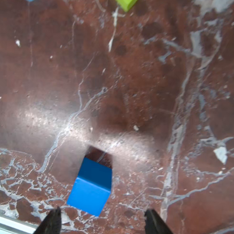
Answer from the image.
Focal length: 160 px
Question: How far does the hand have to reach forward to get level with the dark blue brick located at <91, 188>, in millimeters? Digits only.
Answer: 31

